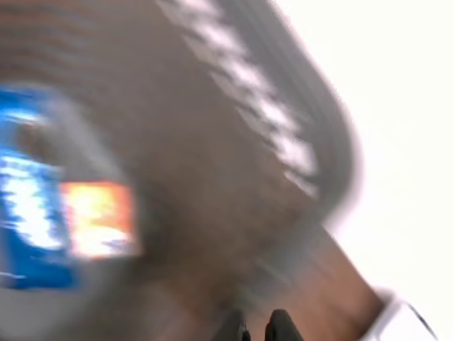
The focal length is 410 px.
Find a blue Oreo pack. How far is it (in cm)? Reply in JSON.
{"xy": [15, 125], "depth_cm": 36.6}
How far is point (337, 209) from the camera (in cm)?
26.6
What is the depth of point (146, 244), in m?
0.425
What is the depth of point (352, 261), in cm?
66.6
